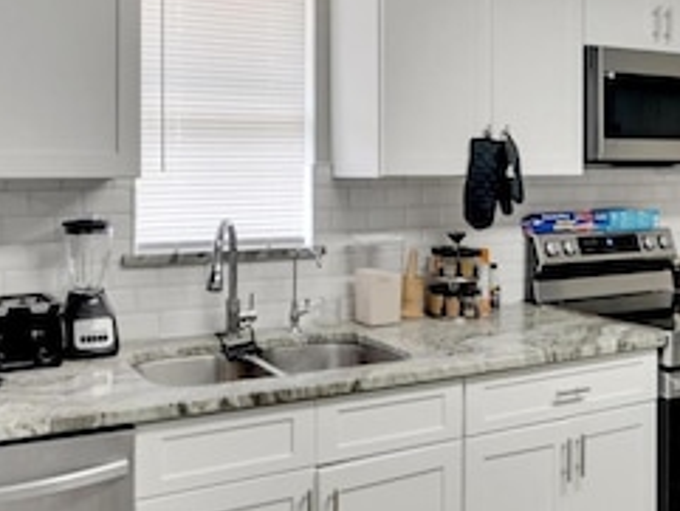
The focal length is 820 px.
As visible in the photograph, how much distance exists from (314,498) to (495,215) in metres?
1.30

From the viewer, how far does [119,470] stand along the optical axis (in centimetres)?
196

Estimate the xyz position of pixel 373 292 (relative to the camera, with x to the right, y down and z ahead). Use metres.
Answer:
(0.11, 0.11, 2.83)

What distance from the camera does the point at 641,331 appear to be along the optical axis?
279 cm

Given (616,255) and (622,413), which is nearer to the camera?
(622,413)

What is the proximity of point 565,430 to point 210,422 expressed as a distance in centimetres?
118

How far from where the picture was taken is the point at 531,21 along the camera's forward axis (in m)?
2.90

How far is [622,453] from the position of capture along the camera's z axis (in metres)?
2.80

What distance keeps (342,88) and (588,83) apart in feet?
3.15

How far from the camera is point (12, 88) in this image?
2072mm

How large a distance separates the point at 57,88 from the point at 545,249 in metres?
1.97

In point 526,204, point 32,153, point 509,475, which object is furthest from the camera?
point 526,204

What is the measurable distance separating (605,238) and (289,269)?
1399 millimetres

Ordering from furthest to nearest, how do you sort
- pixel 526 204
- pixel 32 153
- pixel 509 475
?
pixel 526 204, pixel 509 475, pixel 32 153

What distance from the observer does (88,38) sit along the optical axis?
7.03ft

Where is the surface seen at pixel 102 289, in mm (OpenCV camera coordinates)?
(-712, 91, 2485)

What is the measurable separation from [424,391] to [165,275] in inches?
35.4

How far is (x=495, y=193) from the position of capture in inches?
110

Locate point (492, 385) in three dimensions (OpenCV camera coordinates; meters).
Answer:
(0.44, 0.37, 2.50)

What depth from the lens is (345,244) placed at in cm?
297

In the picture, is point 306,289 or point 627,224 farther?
point 627,224

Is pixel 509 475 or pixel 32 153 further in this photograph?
pixel 509 475

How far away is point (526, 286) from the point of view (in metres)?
3.31
